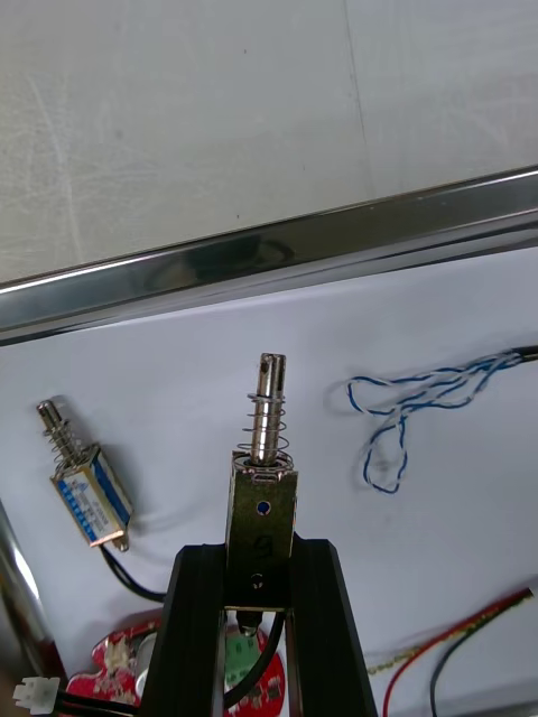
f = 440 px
How far off is the spot at (82, 30) from whoever took this picture?
Roughly 5.0 in

From this vantage point, how far off is the spot at (250, 229)?
Roughly 4.6 in

What's the camera depth reading for the spot at (365, 297)?
Roughly 6.0 in

